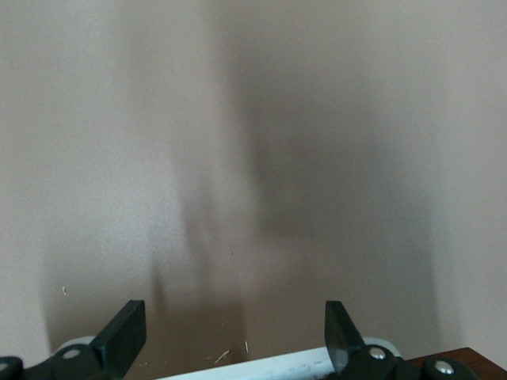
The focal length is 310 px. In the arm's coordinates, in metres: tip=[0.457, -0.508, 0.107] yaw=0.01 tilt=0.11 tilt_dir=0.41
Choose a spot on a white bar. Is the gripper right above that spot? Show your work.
White bar: pixel (269, 366)
Spot straight below the gripper: (231, 256)
Error right in the image ~ 0.016 m
Error up in the image ~ -0.027 m
Image right, in the arm's axes = (cos(yaw), sin(yaw)) = (cos(0.01), sin(0.01)) = (1.000, 0.010)
Image up, in the arm's axes = (-sin(yaw), cos(yaw)) = (-0.010, 1.000)
Move = error right * image right + error up * image up = 0.016 * (1.000, 0.010) + (-0.027) * (-0.010, 1.000) = (0.016, -0.027) m
New position = tip + move = (0.457, -0.508) + (0.016, -0.027) = (0.473, -0.535) m
Length of the move = sqrt(0.016**2 + (-0.027)**2) = 0.031 m
Lined up (within 0.02 m)? 0.031 >= 0.02, so no
